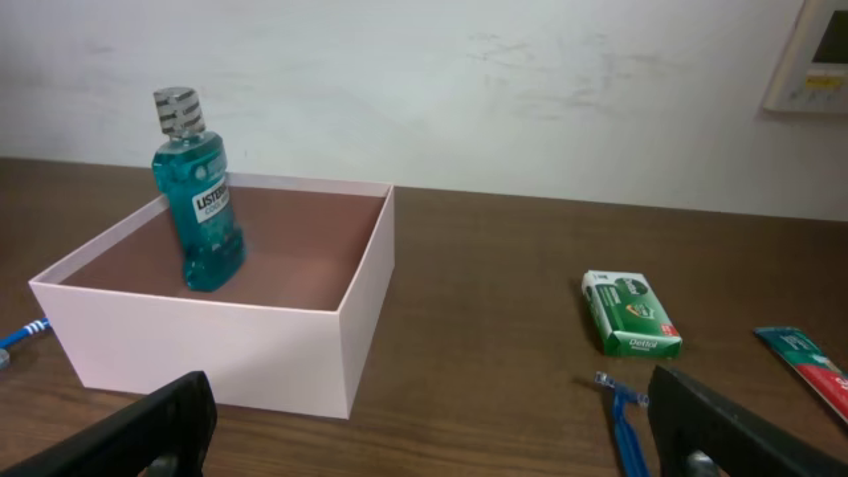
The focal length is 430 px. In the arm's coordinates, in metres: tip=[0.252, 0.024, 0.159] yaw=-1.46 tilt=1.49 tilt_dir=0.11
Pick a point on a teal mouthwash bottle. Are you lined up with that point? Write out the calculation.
Teal mouthwash bottle: at (190, 159)
Going straight down, the gripper lands: below the image
Gap right in the image ≈ -0.183 m
Gap up in the image ≈ 0.260 m
Image right, in the arm's axes = (cos(yaw), sin(yaw)) = (cos(-1.46), sin(-1.46)) = (0.111, -0.994)
Image up, in the arm's axes = (-sin(yaw), cos(yaw)) = (0.994, 0.111)
Move = gap right × image right + gap up × image up = -0.183 × (0.111, -0.994) + 0.260 × (0.994, 0.111) = (0.238, 0.211) m
Target = tip + move = (0.252, 0.024) + (0.238, 0.211) = (0.490, 0.235) m
Distance to move = √(0.238² + 0.211²) = 0.318 m
Lined up (within 0.02 m)? 0.318 ≥ 0.02, so no
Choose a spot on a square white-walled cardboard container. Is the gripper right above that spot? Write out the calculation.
Square white-walled cardboard container: at (281, 357)
Going straight down, the gripper lands: below the image
Gap right in the image ≈ -0.081 m
Gap up in the image ≈ 0.125 m
Image right, in the arm's axes = (cos(yaw), sin(yaw)) = (cos(-1.46), sin(-1.46)) = (0.111, -0.994)
Image up, in the arm's axes = (-sin(yaw), cos(yaw)) = (0.994, 0.111)
Move = gap right × image right + gap up × image up = -0.081 × (0.111, -0.994) + 0.125 × (0.994, 0.111) = (0.115, 0.094) m
Target = tip + move = (0.252, 0.024) + (0.115, 0.094) = (0.367, 0.118) m
Distance to move = √(0.115² + 0.094²) = 0.149 m
Lined up (within 0.02 m)? 0.149 ≥ 0.02, so no
